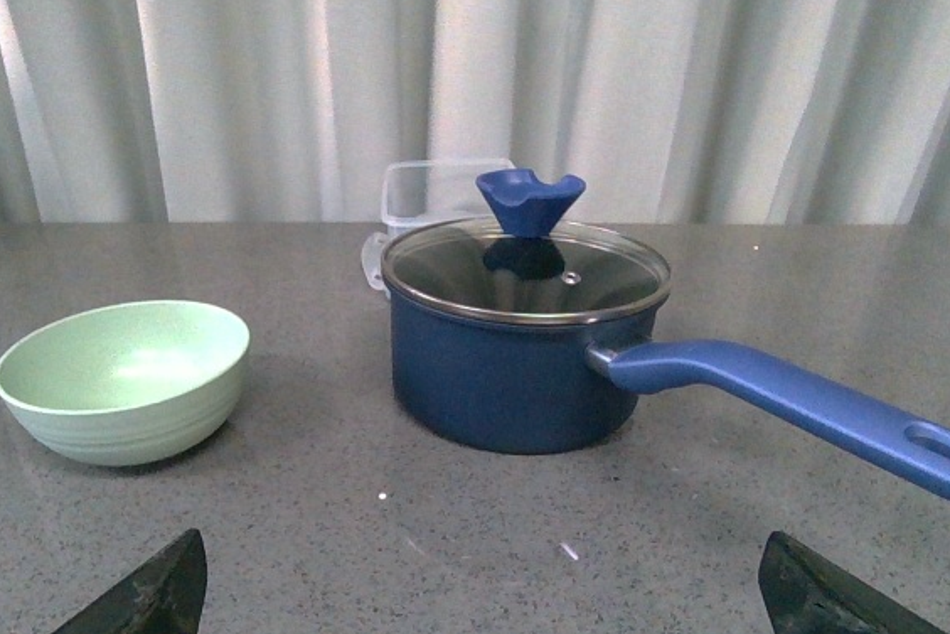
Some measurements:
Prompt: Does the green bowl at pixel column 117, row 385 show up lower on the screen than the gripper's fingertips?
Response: No.

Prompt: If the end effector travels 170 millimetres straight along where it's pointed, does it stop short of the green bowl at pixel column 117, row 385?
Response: Yes.

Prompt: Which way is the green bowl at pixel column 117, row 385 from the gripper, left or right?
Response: Left, I think.

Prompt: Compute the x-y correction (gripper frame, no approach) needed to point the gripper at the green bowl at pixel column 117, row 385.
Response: It's 200 millimetres left and 138 millimetres down in the gripper's frame.

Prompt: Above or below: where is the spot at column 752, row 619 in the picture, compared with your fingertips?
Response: The spot at column 752, row 619 appears below the fingertips in the picture.

